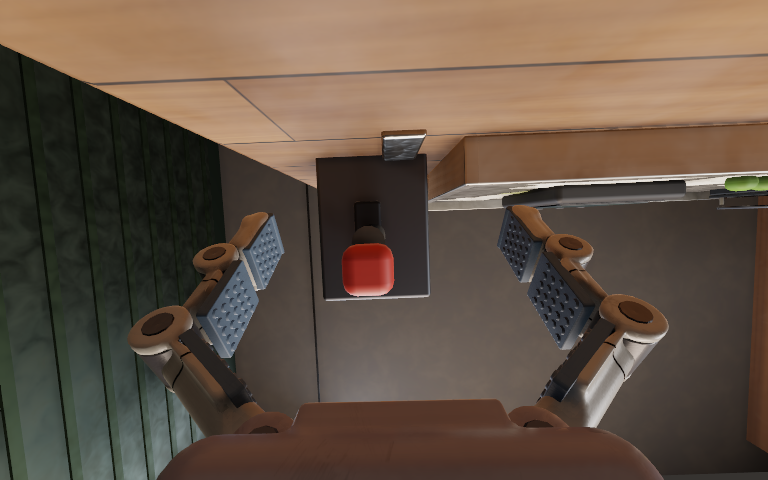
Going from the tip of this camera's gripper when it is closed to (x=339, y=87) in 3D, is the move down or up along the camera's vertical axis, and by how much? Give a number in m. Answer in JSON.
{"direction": "up", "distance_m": 0.060}

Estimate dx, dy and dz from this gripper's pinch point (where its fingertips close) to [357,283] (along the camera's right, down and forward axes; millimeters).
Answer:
(-17, 28, 10)

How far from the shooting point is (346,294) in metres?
0.266

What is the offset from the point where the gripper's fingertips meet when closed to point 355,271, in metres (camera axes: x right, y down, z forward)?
(-0.018, 0.022, 0.010)

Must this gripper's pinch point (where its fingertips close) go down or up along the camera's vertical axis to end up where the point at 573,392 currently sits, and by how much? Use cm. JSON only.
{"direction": "down", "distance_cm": 4.1}

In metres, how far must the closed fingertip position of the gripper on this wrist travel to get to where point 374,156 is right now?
0.136

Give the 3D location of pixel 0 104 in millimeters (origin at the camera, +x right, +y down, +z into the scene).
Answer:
(-889, -314, 674)

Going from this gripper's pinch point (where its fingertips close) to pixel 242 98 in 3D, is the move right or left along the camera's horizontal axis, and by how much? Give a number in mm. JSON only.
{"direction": "left", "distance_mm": 66}

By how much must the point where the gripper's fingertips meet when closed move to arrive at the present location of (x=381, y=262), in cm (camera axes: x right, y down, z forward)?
(-0.4, 1.7, 1.0)

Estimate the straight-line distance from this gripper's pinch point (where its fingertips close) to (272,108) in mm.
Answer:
83

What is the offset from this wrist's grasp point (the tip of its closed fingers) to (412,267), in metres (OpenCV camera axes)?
(0.023, 0.030, 0.124)

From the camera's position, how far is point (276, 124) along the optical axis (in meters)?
0.167

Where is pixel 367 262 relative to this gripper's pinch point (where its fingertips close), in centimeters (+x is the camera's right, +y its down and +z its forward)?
(-1.1, 1.7, 1.0)

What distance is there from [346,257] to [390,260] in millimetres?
23

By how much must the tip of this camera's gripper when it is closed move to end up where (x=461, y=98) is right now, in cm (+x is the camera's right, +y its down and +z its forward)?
(3.5, -6.3, 0.1)

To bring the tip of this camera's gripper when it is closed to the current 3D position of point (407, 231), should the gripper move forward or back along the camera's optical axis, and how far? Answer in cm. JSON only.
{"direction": "forward", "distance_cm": 12.1}

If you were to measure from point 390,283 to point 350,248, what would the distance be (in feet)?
0.092

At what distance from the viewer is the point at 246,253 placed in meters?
0.112

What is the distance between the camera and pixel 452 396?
5.435ft

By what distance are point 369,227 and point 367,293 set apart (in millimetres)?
40
